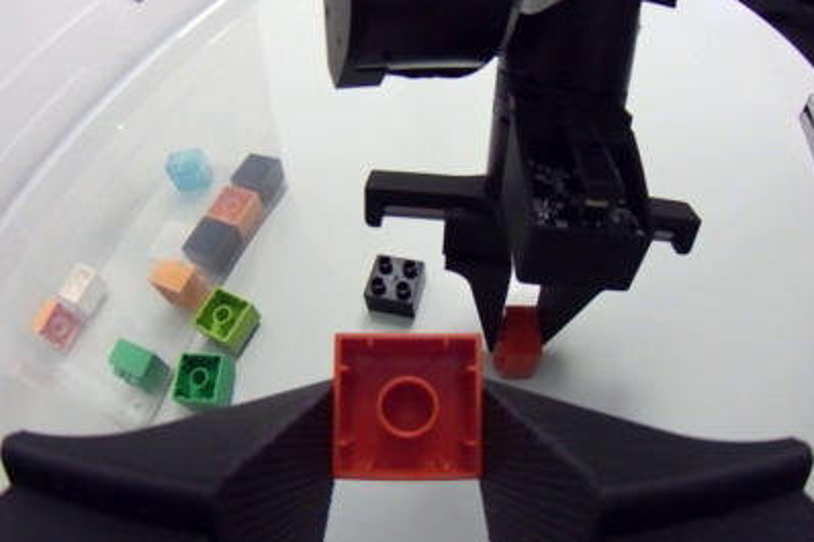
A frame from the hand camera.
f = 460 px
What's the as-the-crow-flies distance from the black brick at (397, 285) to the orange-red brick at (410, 408), in mm? Number only. -> 186
Compared to 60 mm, is the black brick at (397, 285) wider? -> No
